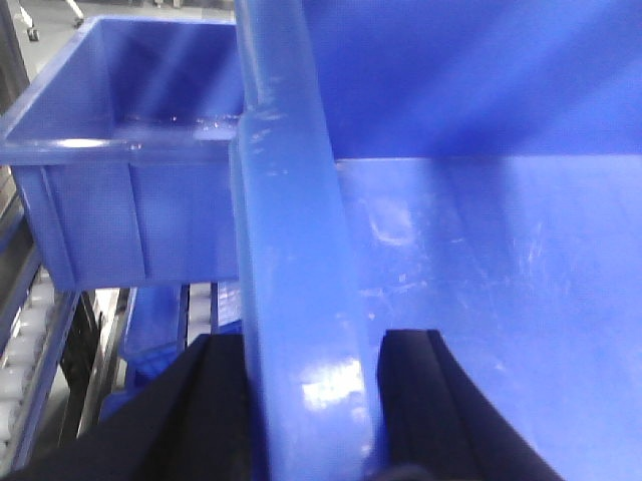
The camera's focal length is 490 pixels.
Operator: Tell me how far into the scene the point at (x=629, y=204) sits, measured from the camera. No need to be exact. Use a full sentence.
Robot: The distance between the camera and the point at (x=629, y=204) comes out to 0.33 m.
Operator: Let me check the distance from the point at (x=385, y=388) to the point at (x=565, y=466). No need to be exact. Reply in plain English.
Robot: Straight-line distance, the point at (x=385, y=388) to the point at (x=565, y=466): 0.20 m.
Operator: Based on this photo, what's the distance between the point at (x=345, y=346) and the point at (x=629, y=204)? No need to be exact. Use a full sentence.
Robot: The Euclidean distance from the point at (x=345, y=346) to the point at (x=629, y=204) measures 0.31 m.
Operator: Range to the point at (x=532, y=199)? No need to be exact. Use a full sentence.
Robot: The distance from the camera to the point at (x=532, y=199) is 0.33 m.
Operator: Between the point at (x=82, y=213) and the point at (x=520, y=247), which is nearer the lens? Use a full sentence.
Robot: Between the point at (x=520, y=247) and the point at (x=82, y=213), the one more in the foreground is the point at (x=520, y=247).
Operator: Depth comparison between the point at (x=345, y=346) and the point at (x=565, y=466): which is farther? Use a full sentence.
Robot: Of the point at (x=345, y=346) and the point at (x=565, y=466), the one with the larger depth is the point at (x=565, y=466).
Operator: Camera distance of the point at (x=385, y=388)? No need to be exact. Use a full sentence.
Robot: The distance between the lens and the point at (x=385, y=388) is 0.10 m.
